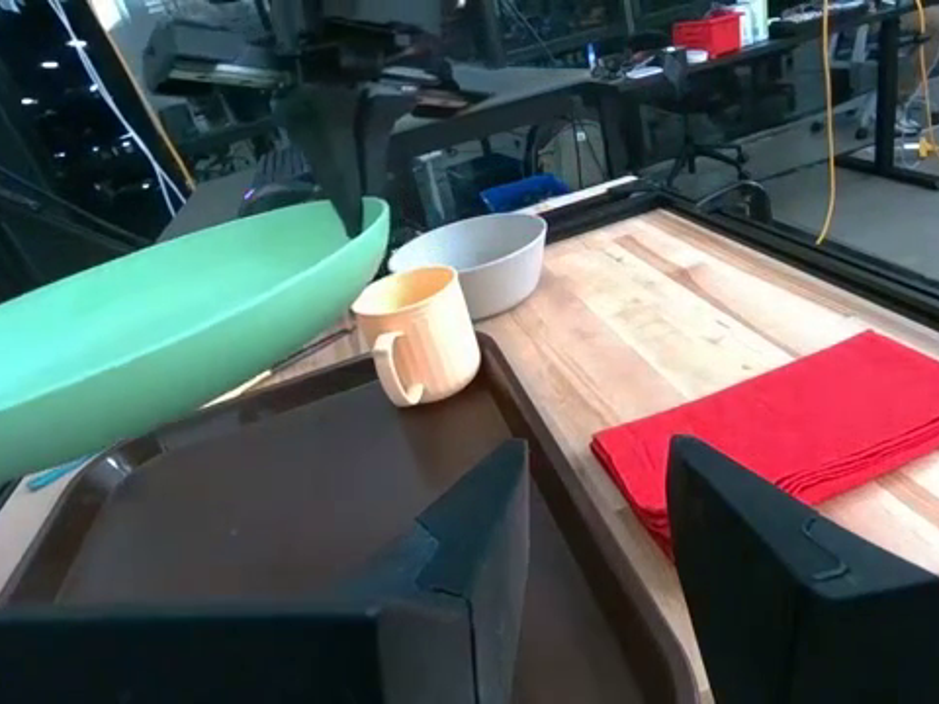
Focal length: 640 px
does the tool need to go right to center on the red napkin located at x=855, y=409
yes
What is the current distance between the fingertips and the beige cup? In cm, please. Digits only.
37.7
How far away along the pointing direction is the red napkin from the gripper fingertips? In cm, please. Digits only.
25.2
